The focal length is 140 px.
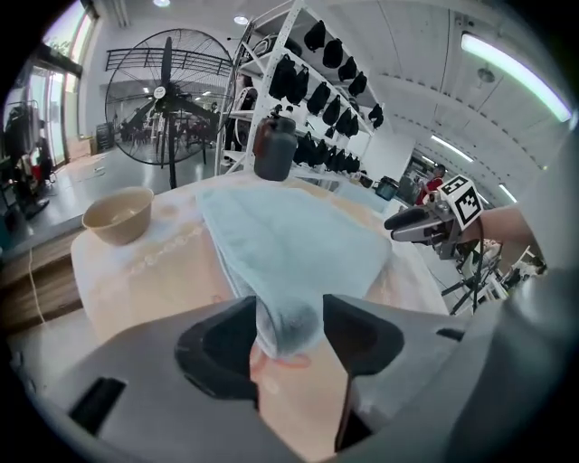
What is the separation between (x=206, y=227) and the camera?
0.671 feet

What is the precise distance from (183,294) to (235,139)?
2.507m

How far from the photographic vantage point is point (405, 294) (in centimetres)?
19.8

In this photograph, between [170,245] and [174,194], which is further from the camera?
[174,194]

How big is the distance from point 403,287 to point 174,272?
37.3 cm

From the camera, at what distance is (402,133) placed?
3565mm

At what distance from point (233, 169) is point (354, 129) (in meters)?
1.337

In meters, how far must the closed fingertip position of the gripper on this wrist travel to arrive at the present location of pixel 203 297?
0.103

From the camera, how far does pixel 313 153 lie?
1.038 metres

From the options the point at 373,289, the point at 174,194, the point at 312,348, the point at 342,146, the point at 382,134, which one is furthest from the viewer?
the point at 382,134

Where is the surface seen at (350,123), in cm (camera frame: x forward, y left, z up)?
(115.7, -62.5, 111.2)

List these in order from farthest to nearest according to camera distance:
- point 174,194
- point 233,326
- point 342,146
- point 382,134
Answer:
point 382,134
point 342,146
point 174,194
point 233,326

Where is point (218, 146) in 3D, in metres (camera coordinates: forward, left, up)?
(1.069, 0.674, 0.763)

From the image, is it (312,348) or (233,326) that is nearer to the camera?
(233,326)

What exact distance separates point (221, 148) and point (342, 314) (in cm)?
147.8

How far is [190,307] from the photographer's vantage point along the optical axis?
0.107 metres

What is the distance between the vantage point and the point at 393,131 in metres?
3.694

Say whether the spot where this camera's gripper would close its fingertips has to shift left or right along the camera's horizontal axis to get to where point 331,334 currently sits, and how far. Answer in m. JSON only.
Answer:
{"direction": "right", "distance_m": 0.020}

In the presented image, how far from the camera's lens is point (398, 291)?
0.656 ft

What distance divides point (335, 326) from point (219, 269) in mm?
137

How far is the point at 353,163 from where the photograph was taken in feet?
5.664

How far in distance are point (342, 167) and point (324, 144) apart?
55.5 cm

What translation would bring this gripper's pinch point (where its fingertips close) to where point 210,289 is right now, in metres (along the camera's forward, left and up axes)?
(0.021, 0.097, -0.014)

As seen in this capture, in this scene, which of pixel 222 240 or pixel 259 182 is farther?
pixel 259 182

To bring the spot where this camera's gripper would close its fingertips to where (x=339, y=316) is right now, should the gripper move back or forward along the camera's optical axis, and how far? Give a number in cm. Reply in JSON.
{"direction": "back", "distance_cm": 3.6}

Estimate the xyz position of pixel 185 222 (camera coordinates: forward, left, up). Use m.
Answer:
(0.197, 0.178, 0.010)

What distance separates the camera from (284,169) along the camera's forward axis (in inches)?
18.66
